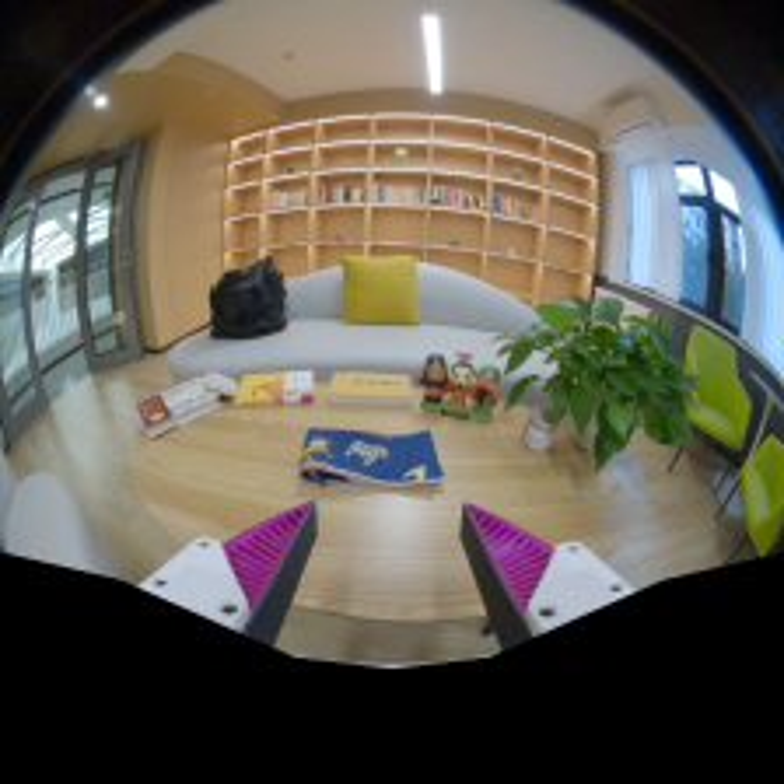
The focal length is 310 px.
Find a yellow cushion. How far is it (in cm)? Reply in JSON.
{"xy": [376, 288], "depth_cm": 150.8}
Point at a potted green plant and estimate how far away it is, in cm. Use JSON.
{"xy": [617, 372], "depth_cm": 41.3}
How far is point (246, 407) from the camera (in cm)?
67.8
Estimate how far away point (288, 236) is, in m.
2.820
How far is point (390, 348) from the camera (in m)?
1.240
